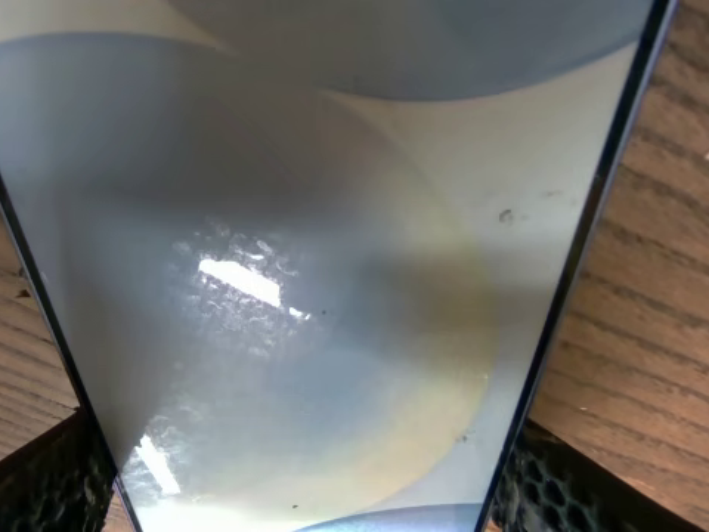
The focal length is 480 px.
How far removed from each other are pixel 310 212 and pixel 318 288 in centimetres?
1.3

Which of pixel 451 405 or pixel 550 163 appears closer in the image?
pixel 550 163

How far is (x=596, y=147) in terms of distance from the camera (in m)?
0.068

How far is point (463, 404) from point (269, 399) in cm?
3.7

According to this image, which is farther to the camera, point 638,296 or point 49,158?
point 638,296

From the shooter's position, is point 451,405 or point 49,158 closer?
point 49,158

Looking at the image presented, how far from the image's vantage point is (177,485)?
0.100 meters

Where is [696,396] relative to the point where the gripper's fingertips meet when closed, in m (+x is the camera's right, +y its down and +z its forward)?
(0.074, -0.009, 0.002)

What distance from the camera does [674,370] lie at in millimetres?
92

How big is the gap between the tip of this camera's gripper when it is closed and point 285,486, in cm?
1.7

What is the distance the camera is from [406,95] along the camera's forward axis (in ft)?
0.201

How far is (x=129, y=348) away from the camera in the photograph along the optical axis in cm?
7.9

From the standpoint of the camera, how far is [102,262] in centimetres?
7.1

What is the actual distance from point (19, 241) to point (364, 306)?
5.5cm

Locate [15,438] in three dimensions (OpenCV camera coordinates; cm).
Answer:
(-7.2, 3.7, 9.5)

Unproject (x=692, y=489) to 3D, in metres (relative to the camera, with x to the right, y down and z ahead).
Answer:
(0.075, 0.050, 0.114)

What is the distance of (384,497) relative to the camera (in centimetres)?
10.6

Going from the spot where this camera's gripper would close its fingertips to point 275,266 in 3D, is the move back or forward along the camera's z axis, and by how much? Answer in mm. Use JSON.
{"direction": "back", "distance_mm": 22}

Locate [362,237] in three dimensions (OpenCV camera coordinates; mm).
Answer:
(1, -4, 72)

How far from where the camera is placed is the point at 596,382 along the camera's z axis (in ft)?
0.305

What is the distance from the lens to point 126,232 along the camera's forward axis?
0.068 metres

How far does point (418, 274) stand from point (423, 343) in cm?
1.4

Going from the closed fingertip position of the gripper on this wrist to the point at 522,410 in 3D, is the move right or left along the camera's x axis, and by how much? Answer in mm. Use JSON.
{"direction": "right", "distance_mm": 40}

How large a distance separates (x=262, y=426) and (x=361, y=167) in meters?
0.055
